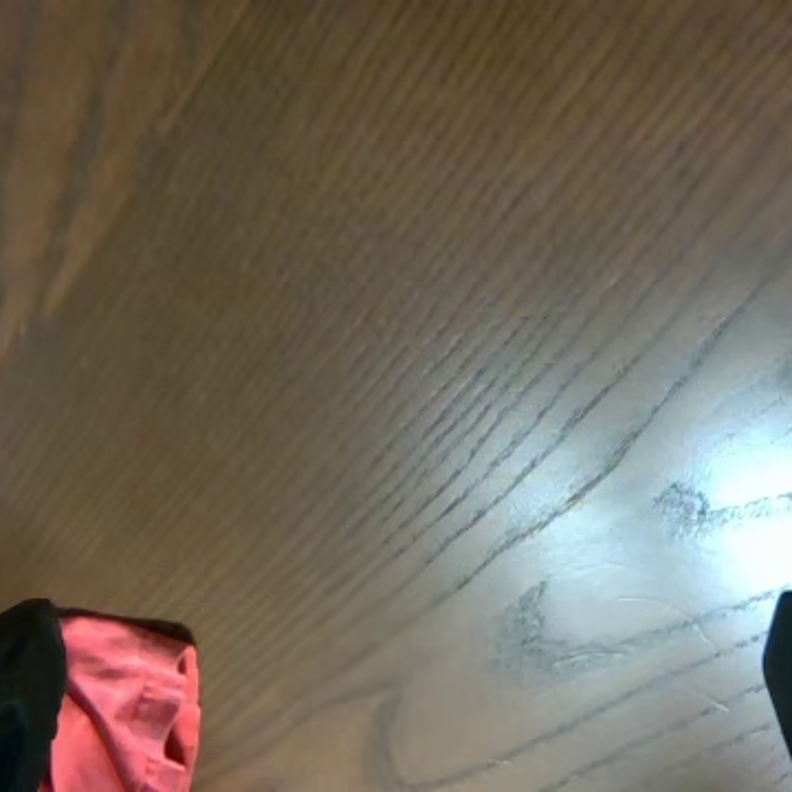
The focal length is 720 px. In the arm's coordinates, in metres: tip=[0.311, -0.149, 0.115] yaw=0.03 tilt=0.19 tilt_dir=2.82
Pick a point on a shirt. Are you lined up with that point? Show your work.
Shirt: pixel (128, 705)
Where the gripper would land: (488, 361)
Gap right in the picture ~ -0.140 m
Gap up in the picture ~ -0.158 m
Picture right, in the arm's axes = (cos(yaw), sin(yaw)) = (cos(0.03), sin(0.03)) = (1.000, 0.030)
Picture up, in the arm's axes = (-sin(yaw), cos(yaw)) = (-0.030, 1.000)
Move = gap right * picture right + gap up * picture up = -0.140 * (1.000, 0.030) + (-0.158) * (-0.030, 1.000) = (-0.135, -0.162) m
New position = tip + move = (0.311, -0.149) + (-0.135, -0.162) = (0.176, -0.311) m
Distance to move = sqrt((-0.135)**2 + (-0.162)**2) = 0.211 m
Lined up (within 0.02 m)? 0.211 >= 0.02, so no
